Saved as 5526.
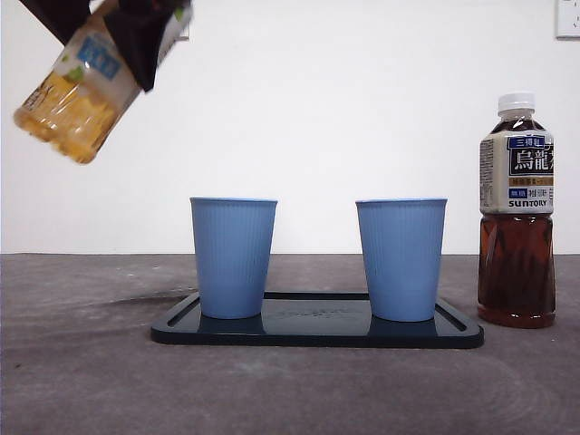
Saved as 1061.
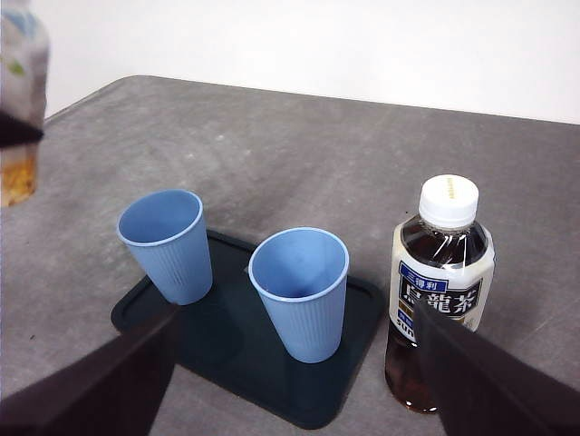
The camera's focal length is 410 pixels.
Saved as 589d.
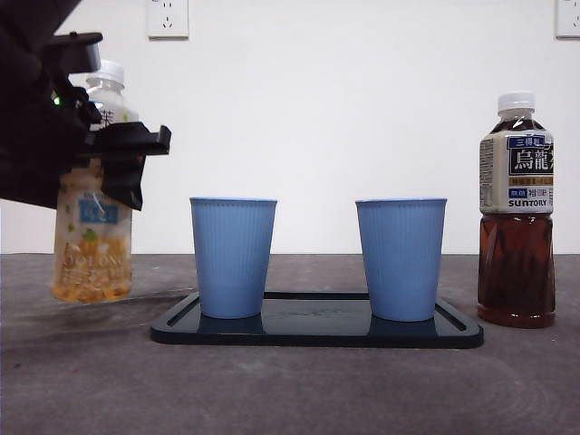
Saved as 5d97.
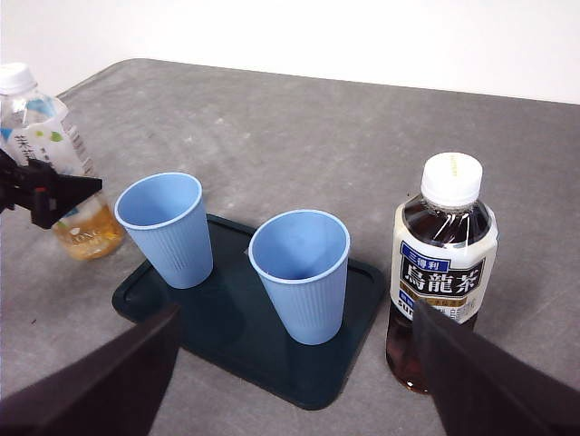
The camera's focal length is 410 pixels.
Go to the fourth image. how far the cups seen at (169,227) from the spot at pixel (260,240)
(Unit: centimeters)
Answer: 8.9 cm
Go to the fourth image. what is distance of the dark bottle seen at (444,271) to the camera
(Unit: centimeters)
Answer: 24.0 cm
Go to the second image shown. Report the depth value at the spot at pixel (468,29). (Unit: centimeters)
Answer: 62.6 cm
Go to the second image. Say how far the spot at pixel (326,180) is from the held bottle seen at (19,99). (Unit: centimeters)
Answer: 42.6 cm
